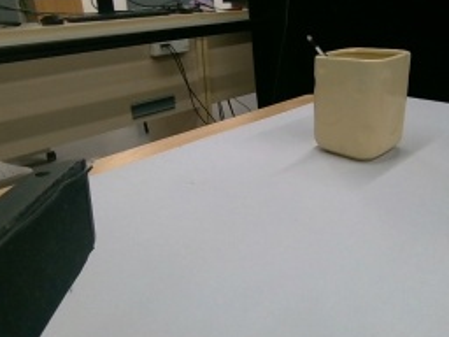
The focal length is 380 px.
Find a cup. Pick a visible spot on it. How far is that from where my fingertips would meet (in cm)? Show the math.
Where the fingertips would meet: at (264, 174), depth: about 11.4 cm
Cup: at (362, 74), depth: about 37.7 cm
Forward = object depth - fingertip depth = 37.7 - 11.4 = 26.3 cm
Right of the fingertips: about 11.9 cm
Down from the fingertips: about -8.2 cm
Straight-line distance = sqrt(forward^2 + right^2 + down^2) = sqrt(26.3^2 + 11.9^2 + (-8.2)^2) = 30.0 cm
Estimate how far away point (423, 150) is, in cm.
43.3
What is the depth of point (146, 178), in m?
0.409
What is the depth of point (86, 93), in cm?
143.3
